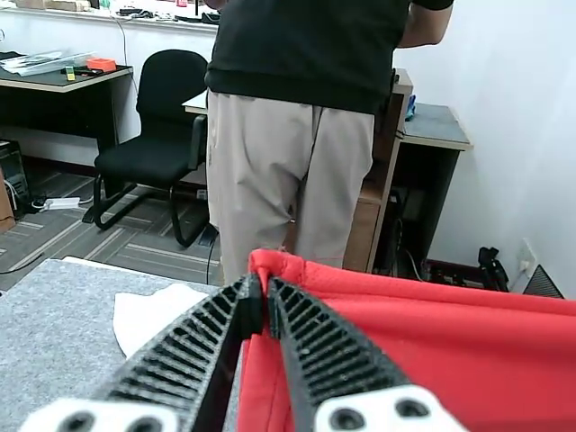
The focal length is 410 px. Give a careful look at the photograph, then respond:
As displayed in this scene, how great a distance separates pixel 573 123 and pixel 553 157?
0.437 ft

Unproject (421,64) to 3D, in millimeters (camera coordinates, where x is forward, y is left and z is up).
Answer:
(1531, -534, 556)

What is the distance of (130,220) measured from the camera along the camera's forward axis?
2.087m

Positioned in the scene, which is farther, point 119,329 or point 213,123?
point 213,123

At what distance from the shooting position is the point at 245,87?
2.350ft

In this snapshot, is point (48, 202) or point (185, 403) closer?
point (185, 403)

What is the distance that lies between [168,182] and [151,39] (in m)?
0.786

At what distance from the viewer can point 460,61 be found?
145.7 centimetres

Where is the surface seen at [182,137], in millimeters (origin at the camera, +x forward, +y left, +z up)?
(2022, 478, 376)

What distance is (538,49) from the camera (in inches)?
51.11

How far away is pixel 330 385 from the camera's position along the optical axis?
0.277ft

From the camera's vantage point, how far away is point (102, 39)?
80.02 inches

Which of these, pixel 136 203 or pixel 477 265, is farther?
pixel 136 203

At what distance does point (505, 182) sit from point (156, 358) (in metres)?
1.655

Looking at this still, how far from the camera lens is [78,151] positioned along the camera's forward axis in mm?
2388

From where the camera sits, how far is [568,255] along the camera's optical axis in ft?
3.887

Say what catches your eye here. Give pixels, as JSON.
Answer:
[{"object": "red shirt", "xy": [432, 342]}]

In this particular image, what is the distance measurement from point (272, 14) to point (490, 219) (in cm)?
128.7
